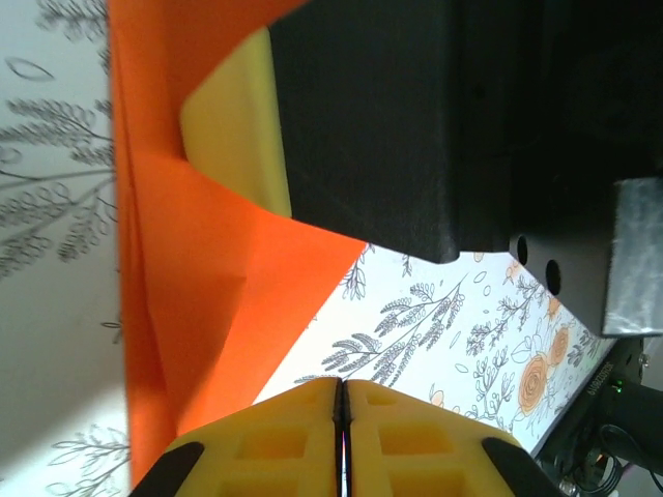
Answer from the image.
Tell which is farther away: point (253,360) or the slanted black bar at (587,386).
The slanted black bar at (587,386)
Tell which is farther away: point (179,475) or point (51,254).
Point (51,254)
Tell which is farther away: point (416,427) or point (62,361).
Point (62,361)
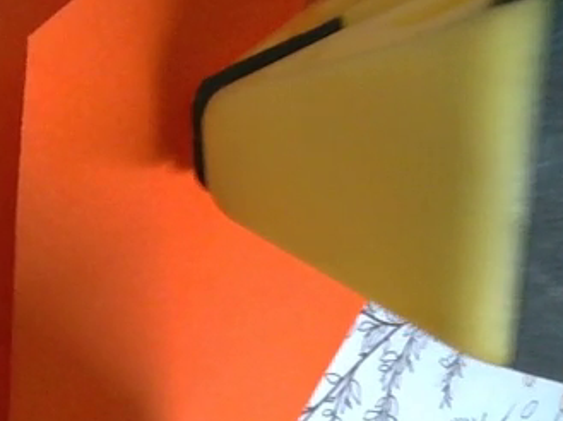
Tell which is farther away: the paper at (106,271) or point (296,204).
The paper at (106,271)
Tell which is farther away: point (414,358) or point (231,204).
Point (414,358)
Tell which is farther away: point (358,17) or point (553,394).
Point (553,394)
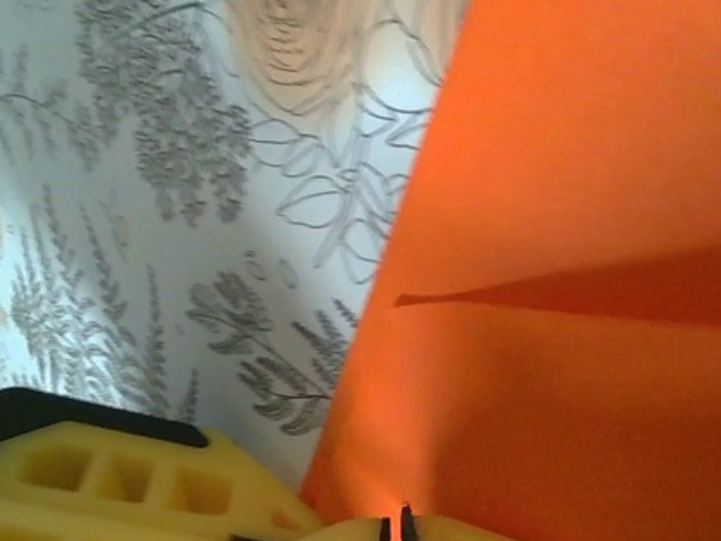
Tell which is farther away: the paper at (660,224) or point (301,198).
Point (301,198)
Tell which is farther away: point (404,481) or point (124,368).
Point (124,368)
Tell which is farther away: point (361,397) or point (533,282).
Point (361,397)
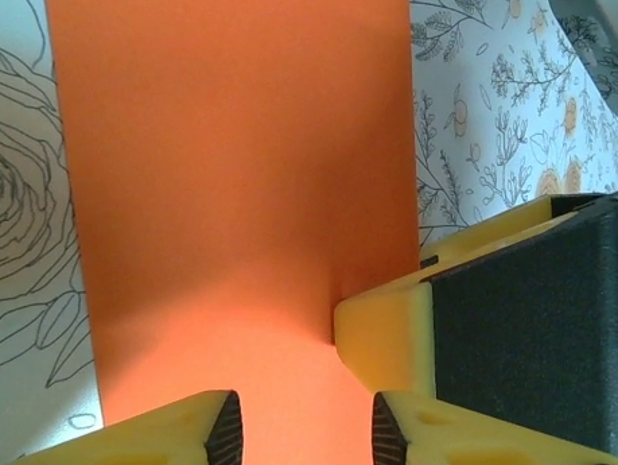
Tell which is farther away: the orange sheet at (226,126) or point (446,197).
Point (446,197)
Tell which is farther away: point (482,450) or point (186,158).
Point (186,158)
